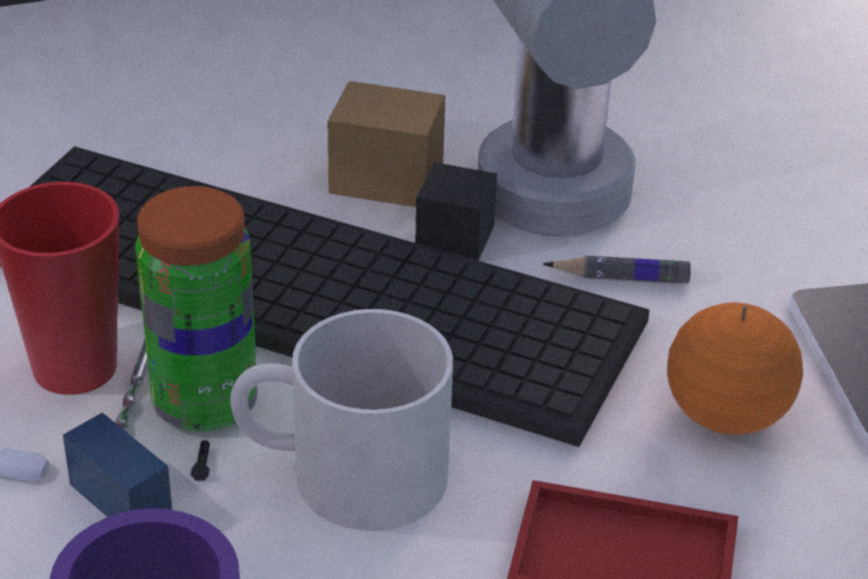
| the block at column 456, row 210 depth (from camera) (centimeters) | 114.9 |
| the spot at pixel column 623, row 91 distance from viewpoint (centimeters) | 134.7 |
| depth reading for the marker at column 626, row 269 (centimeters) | 114.9 |
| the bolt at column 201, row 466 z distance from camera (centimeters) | 99.7 |
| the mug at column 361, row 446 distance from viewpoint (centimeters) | 93.3 |
